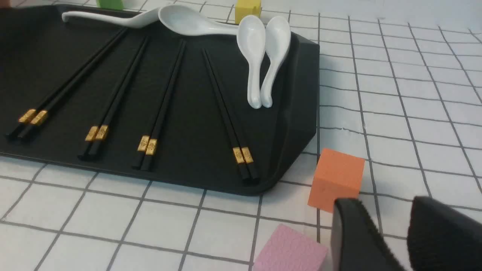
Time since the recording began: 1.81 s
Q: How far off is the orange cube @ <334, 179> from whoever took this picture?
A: roughly 10.4 inches
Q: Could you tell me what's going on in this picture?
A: A dark tray holding chopsticks and white spoons sits on a white gridded surface, with several colourful blocks around it and the dark gripper at the lower right.
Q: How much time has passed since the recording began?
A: 1.81 s
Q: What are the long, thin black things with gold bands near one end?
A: Chopsticks
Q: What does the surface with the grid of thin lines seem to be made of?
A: It seems to be made of white tiles.
